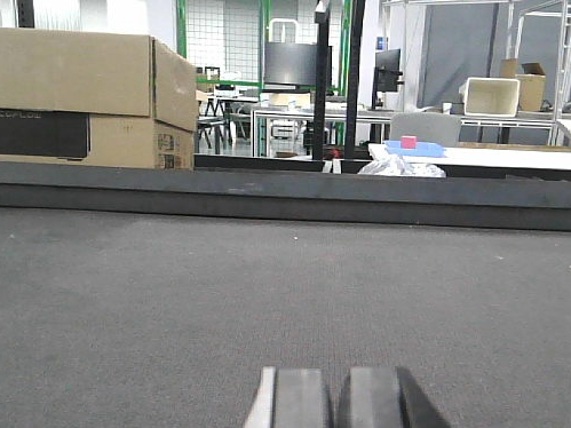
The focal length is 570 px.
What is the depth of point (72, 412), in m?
0.401
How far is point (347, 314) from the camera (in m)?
0.595
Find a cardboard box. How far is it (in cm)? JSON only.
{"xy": [58, 96], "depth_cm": 96.0}
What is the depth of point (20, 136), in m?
0.980
